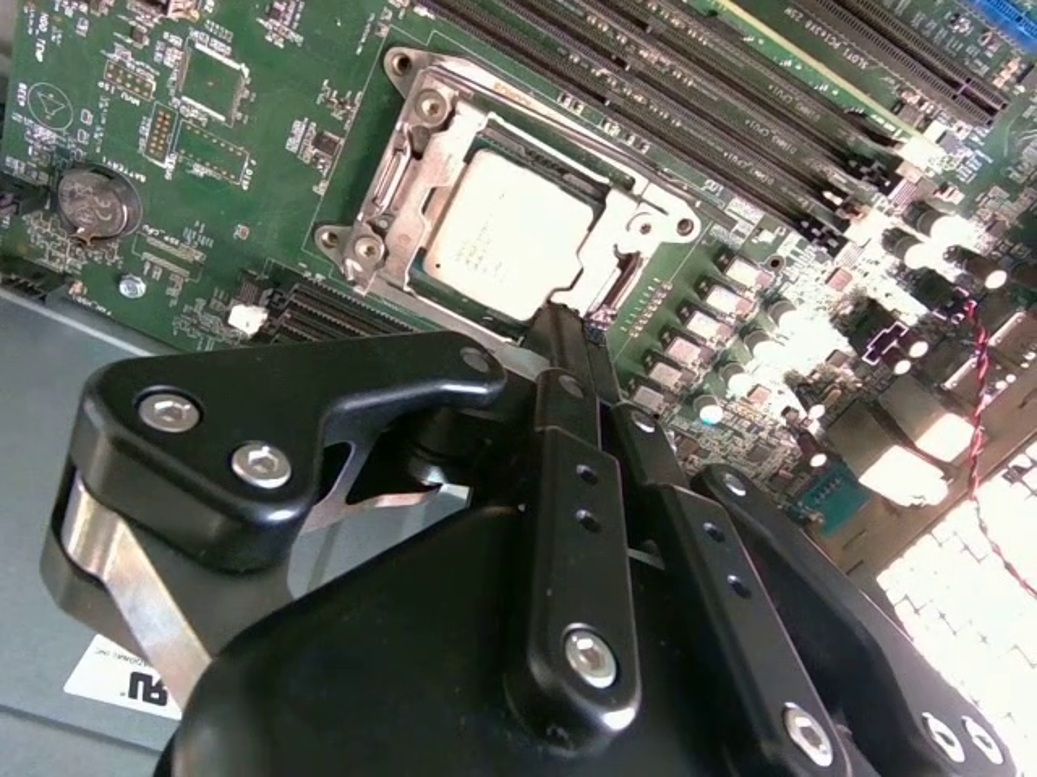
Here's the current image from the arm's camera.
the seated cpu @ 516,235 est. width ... 42mm
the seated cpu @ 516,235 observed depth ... 189mm
